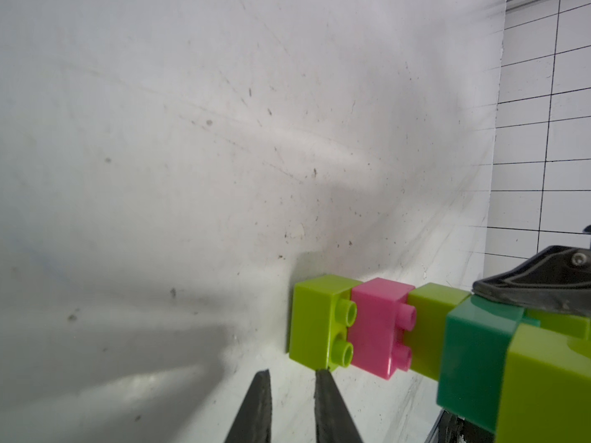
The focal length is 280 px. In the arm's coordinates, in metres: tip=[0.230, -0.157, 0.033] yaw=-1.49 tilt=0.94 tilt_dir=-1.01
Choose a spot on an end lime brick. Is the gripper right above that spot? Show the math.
End lime brick: pixel (317, 323)
Where the gripper would land: (244, 363)
Error right in the image ≈ 0.023 m
Error up in the image ≈ 0.012 m
Image right, in the arm's axes = (cos(yaw), sin(yaw)) = (cos(-1.49), sin(-1.49)) = (0.081, -0.997)
Image up, in the arm's axes = (-sin(yaw), cos(yaw)) = (0.997, 0.081)
Move = error right × image right + error up × image up = 0.023 × (0.081, -0.997) + 0.012 × (0.997, 0.081) = (0.014, -0.022) m
Target = tip + move = (0.230, -0.157) + (0.014, -0.022) = (0.244, -0.179) m
Distance to move = √(0.014² + (-0.022)²) = 0.026 m
Lined up (within 0.02 m)? 0.026 ≥ 0.02, so no
